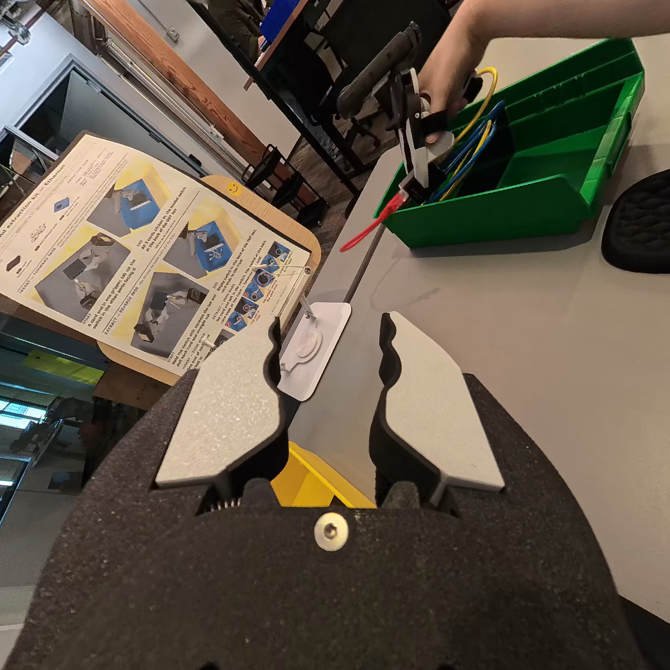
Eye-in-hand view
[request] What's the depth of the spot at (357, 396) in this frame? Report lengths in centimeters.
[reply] 46.9 centimeters
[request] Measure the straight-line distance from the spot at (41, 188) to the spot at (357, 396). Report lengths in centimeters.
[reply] 59.9 centimeters
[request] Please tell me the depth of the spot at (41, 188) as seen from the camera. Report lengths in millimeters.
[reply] 440 millimeters
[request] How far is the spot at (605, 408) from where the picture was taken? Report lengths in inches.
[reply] 10.3 inches
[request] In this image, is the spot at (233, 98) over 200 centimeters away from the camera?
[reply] yes
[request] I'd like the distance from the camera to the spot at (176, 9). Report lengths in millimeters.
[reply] 3777 millimeters
